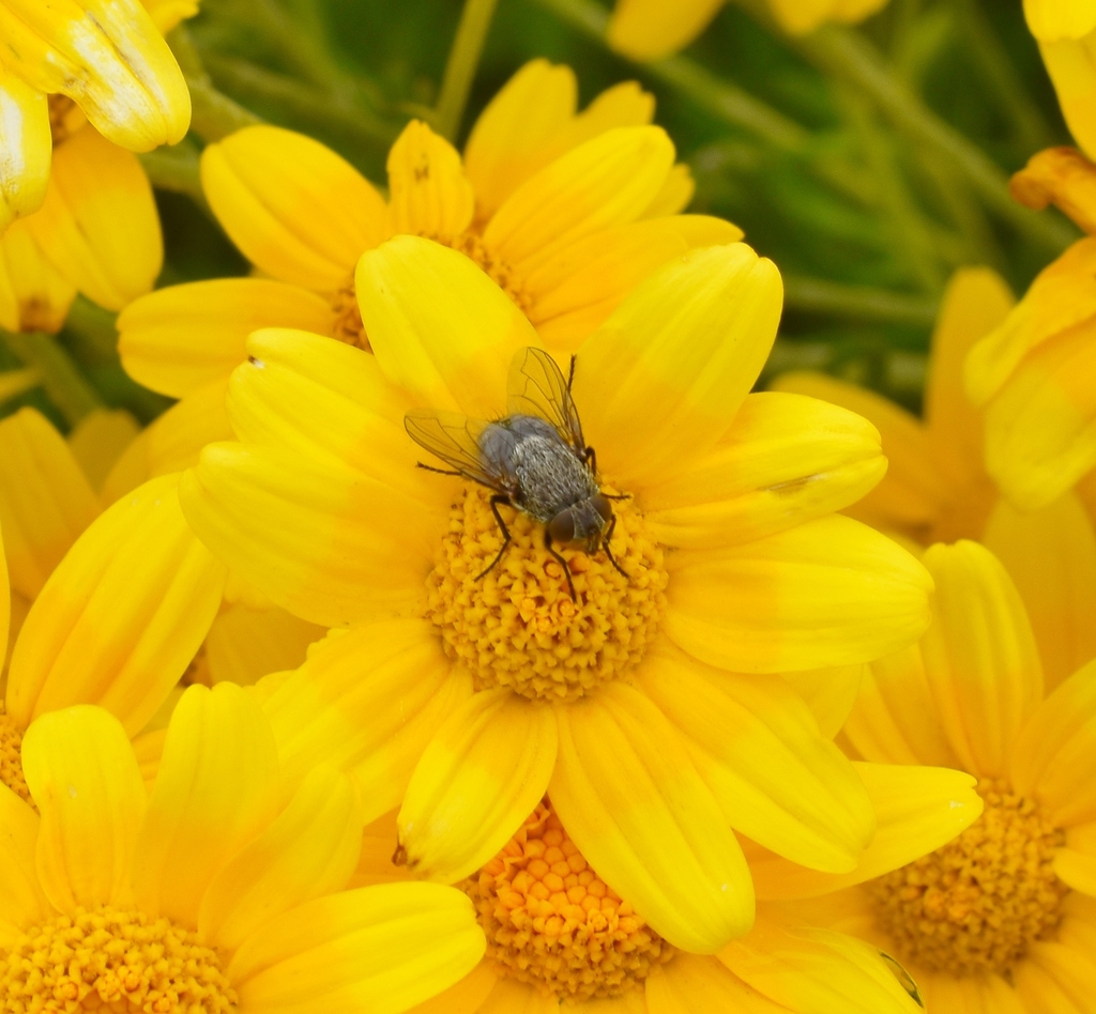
how far away is point (468, 707) from the camera in this shot
A: 20 centimetres B: 6 centimetres C: 11 centimetres
Answer:
C: 11 centimetres
Report the depth value at the fly.
A: 8 centimetres B: 11 centimetres
Answer:
B: 11 centimetres
Need depth of the flower center at (541, 603) from the camera.
A: 24 centimetres B: 5 centimetres C: 11 centimetres
Answer:
C: 11 centimetres
What's the depth to the yellow petal at (649, 819)?
A: 29 centimetres B: 48 centimetres C: 11 centimetres D: 18 centimetres
Answer:
C: 11 centimetres
